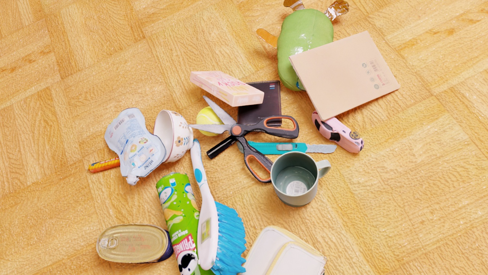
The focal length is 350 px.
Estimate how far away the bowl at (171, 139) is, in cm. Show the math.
Edge pixels: (173, 111), (173, 162)
Actual span ≈ 10.9 cm
Apparent span = 162 - 111 = 51 px
Depth = focal length · actual span / apparent span = 350 · 10.9 / 51 = 74.8 cm
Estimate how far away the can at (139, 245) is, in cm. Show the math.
Edge pixels: (96, 246), (172, 246)
Actual span ≈ 15.1 cm
Apparent span = 172 - 96 = 76 px
Depth = focal length · actual span / apparent span = 350 · 15.1 / 76 = 69.5 cm
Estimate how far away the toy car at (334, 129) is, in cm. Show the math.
Edge pixels: (311, 114), (362, 148)
Actual span ≈ 12.3 cm
Apparent span = √((362 - 311)² + (148 - 114)²) = 61 px
Depth = focal length · actual span / apparent span = 350 · 12.3 / 61 = 70.6 cm
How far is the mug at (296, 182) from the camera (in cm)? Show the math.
Edge pixels: (271, 168), (330, 167)
Actual span ≈ 11.1 cm
Apparent span = √((330 - 271)² + (168 - 167)²) = 59 px
Depth = focal length · actual span / apparent span = 350 · 11.1 / 59 = 65.8 cm
